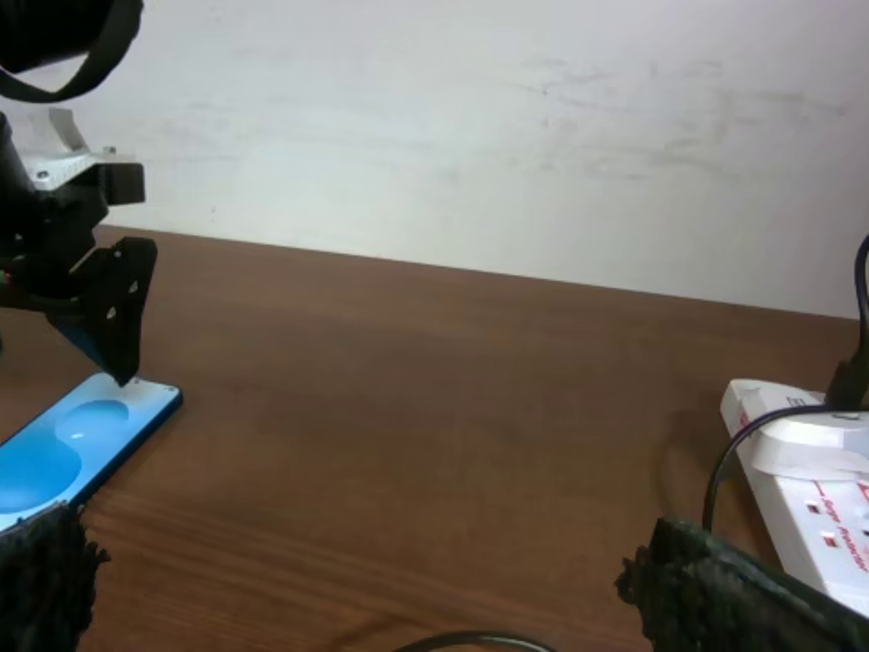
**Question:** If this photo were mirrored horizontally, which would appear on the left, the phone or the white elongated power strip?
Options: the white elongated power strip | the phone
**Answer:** the white elongated power strip

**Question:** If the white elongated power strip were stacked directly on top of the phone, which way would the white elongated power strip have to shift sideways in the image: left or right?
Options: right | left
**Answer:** left

